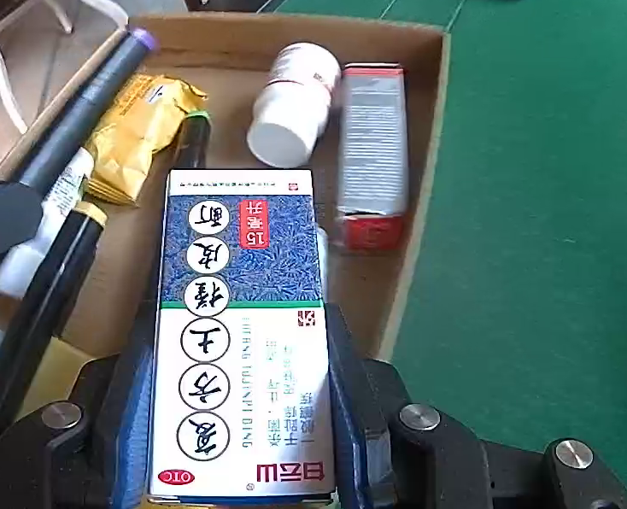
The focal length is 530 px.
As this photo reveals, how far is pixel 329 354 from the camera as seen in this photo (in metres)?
0.100

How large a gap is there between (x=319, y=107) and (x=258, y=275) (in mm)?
139

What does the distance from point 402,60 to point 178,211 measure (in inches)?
7.12

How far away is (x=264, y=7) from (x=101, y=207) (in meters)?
0.196

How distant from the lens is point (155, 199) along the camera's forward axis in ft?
0.787

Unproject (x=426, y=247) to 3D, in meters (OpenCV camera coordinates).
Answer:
(0.047, -0.002, 0.216)

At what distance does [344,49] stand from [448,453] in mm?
227

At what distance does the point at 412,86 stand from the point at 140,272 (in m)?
0.161

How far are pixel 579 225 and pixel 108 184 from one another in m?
0.214

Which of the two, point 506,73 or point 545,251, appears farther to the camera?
point 506,73

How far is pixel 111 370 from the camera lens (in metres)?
0.089

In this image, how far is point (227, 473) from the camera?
8.7cm

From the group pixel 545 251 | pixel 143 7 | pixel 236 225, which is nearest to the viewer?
pixel 236 225

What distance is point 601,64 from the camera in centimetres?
25.5

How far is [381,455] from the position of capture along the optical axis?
0.252 feet

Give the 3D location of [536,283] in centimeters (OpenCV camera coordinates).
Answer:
(8.8, 1.3, 19.5)

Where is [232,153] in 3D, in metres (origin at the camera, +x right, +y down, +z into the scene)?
(-0.039, -0.049, 0.252)

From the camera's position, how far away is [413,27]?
0.238 meters

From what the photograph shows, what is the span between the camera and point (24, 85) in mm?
1841

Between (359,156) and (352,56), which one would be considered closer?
(359,156)

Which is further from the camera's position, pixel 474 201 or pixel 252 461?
pixel 474 201

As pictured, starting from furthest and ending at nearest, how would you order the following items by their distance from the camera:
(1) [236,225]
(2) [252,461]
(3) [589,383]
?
(3) [589,383], (1) [236,225], (2) [252,461]

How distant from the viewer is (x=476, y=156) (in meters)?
0.237
